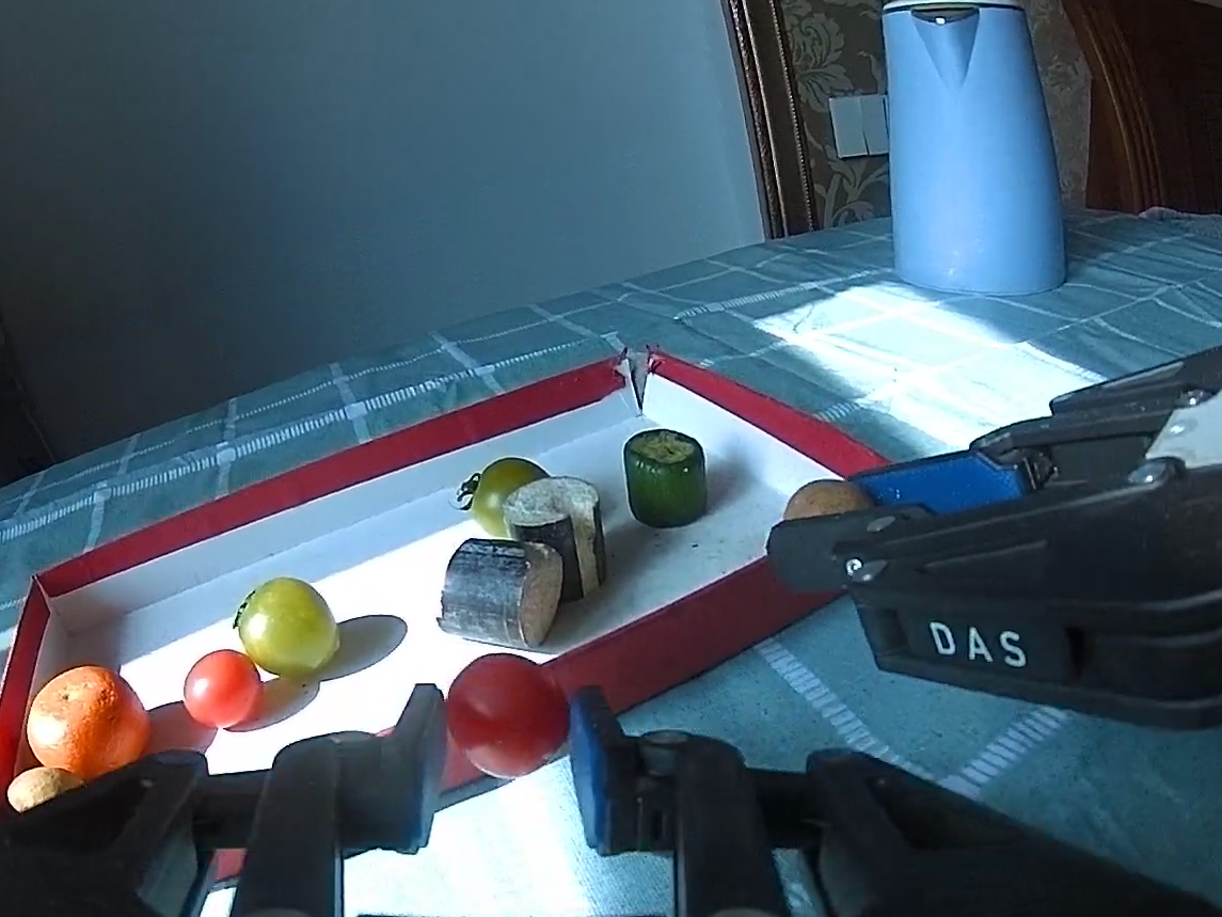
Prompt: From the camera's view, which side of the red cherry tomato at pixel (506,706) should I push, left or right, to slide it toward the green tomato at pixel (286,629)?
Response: Right.

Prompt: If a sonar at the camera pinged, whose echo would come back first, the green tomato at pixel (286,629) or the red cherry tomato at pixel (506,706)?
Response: The red cherry tomato.

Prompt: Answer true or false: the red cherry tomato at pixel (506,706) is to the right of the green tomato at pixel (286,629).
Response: True.

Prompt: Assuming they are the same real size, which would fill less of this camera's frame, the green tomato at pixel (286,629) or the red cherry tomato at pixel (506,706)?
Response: The green tomato.

